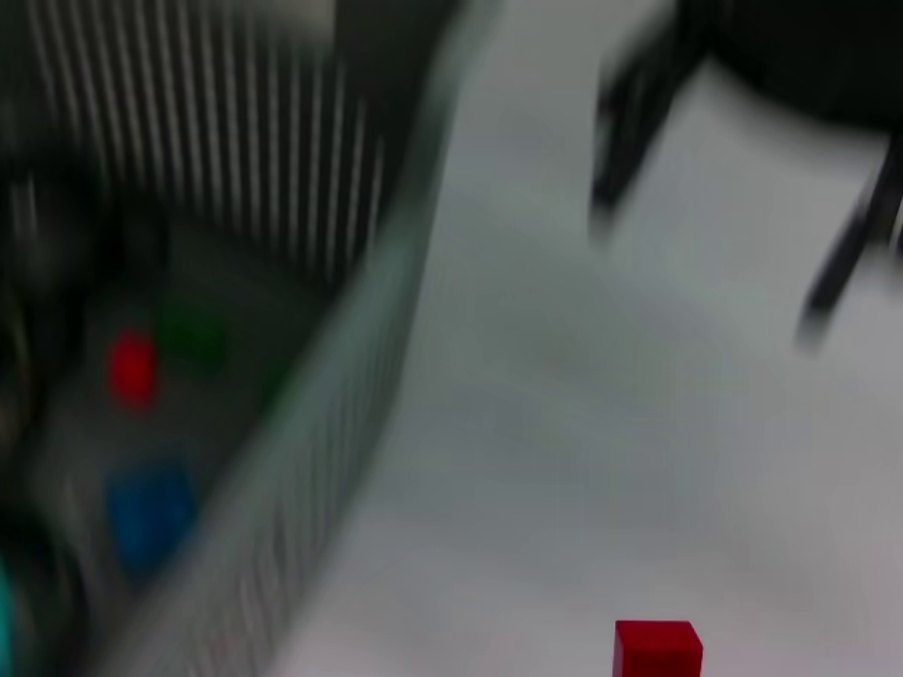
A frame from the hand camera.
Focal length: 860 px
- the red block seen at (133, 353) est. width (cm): 2.1
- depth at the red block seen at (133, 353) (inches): 14.9
